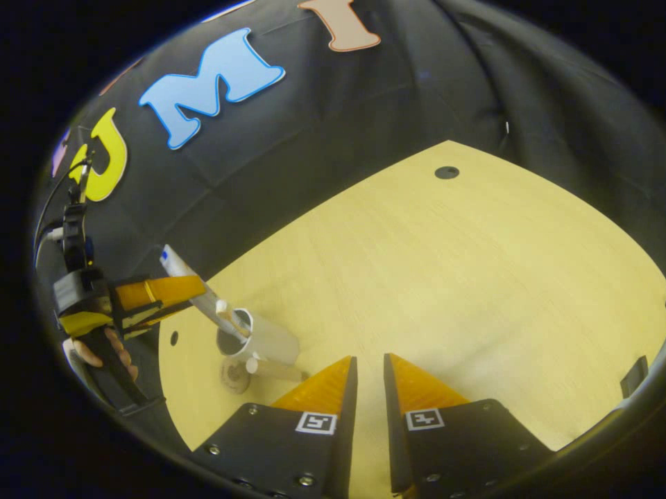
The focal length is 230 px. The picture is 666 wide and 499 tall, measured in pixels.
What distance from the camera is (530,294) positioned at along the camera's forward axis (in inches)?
8.20

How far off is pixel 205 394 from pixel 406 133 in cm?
97.8

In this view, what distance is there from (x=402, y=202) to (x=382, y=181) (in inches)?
4.69

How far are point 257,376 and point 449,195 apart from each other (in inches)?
21.64

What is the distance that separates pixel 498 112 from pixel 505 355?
751mm

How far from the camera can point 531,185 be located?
30.4 centimetres

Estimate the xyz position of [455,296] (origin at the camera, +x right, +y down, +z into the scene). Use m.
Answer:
(0.169, 0.074, 0.271)

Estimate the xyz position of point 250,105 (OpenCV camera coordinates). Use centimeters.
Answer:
(-23.2, -41.6, 43.4)

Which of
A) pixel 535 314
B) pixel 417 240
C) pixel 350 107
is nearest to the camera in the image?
pixel 535 314

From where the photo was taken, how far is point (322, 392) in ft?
0.31

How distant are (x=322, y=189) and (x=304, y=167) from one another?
9.8cm

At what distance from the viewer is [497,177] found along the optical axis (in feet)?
1.19

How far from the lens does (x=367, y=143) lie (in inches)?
22.88

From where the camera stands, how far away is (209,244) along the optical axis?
0.68 meters

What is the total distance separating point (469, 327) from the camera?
233 millimetres

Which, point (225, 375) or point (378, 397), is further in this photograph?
point (225, 375)

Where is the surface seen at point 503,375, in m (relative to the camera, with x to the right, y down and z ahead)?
(0.196, 0.174, 0.167)

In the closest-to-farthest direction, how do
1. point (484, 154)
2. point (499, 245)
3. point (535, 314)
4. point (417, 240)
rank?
point (535, 314), point (499, 245), point (417, 240), point (484, 154)

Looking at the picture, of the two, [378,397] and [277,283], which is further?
[277,283]

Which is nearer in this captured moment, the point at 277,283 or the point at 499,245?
the point at 499,245

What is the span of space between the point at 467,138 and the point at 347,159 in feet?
1.37

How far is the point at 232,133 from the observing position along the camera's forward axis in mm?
476

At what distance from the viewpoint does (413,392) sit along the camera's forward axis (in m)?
0.09
